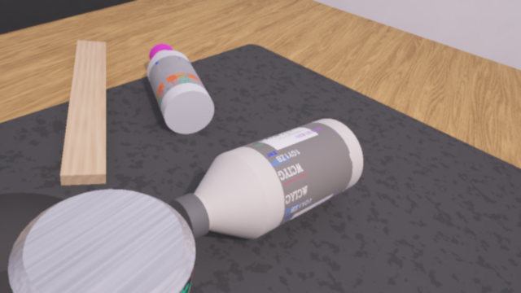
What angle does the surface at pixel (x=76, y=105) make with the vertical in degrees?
90
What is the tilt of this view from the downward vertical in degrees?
55
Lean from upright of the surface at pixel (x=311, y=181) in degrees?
31
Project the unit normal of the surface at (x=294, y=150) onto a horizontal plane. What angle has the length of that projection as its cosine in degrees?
78
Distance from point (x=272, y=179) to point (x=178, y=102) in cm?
14.7
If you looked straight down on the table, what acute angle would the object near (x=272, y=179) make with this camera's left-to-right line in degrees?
42
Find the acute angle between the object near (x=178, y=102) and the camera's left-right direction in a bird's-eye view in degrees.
67
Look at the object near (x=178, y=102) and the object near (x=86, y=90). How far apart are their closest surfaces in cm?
4.4
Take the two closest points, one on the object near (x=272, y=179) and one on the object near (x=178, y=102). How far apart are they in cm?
8.0
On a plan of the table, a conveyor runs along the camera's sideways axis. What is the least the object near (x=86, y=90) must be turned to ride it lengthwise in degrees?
73
